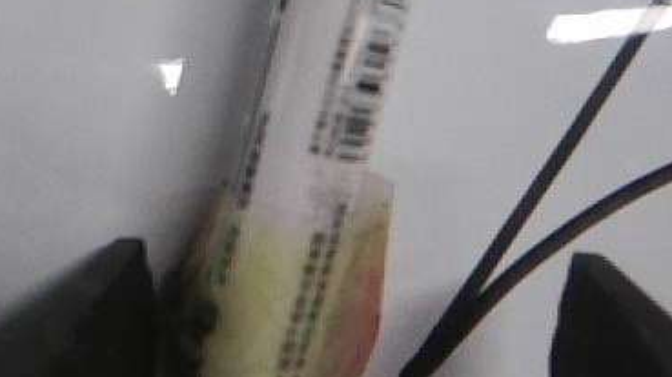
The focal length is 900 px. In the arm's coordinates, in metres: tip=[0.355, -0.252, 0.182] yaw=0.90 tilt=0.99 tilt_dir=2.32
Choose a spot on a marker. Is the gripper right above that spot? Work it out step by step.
Marker: at (359, 50)
Spot straight below the gripper: (353, 316)
Offset right in the picture ≈ -0.009 m
Offset up in the picture ≈ 0.017 m
Picture right, in the arm's axes = (cos(yaw), sin(yaw)) = (cos(0.90), sin(0.90)) = (0.622, 0.783)
Picture up, in the arm's axes = (-sin(yaw), cos(yaw)) = (-0.783, 0.622)
Move = offset right × picture right + offset up × picture up = -0.009 × (0.622, 0.783) + 0.017 × (-0.783, 0.622) = (-0.019, 0.004) m
Goal = tip + move = (0.355, -0.252) + (-0.019, 0.004) = (0.336, -0.248) m
Distance to move = √((-0.019)² + 0.004²) = 0.019 m
Lined up (within 0.02 m)? 0.019 < 0.02, so yes
